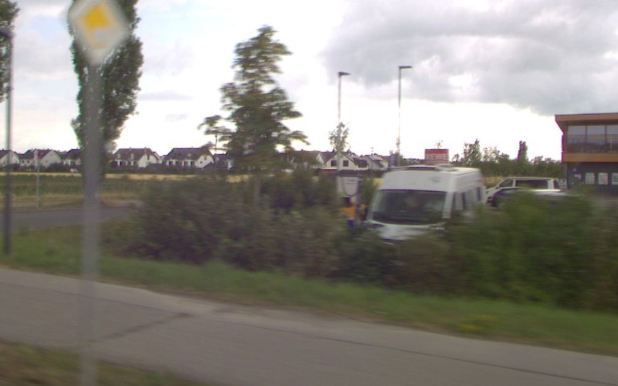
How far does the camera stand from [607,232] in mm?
10074

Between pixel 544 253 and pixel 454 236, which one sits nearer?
pixel 544 253

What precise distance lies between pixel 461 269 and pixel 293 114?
5191 millimetres

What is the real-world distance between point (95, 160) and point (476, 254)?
23.5 m

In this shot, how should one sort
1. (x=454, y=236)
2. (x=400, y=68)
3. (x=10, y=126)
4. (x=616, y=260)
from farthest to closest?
(x=400, y=68) > (x=454, y=236) > (x=10, y=126) > (x=616, y=260)

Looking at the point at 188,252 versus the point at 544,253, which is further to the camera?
the point at 188,252

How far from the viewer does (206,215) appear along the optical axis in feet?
37.5

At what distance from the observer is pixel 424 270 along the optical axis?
33.6 ft

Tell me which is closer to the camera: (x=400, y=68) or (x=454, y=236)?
(x=454, y=236)

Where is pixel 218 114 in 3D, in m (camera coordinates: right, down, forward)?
(-2.14, -1.79, 14.00)

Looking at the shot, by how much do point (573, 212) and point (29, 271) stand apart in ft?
28.7

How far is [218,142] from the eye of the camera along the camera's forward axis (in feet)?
45.4

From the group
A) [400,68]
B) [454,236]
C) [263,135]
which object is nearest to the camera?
[454,236]

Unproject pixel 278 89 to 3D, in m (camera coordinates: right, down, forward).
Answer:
(-0.75, -2.36, 14.10)

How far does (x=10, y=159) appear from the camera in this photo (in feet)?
34.2

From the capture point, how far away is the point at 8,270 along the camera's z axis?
949 cm

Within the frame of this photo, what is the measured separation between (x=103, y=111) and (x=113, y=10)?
93.0 feet

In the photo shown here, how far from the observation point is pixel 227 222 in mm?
10974

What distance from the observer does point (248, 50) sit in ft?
43.2

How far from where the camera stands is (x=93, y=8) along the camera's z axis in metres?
3.75

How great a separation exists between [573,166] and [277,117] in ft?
200

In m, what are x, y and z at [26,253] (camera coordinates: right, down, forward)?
(-4.96, 1.03, 10.19)

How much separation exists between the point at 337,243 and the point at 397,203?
338 centimetres
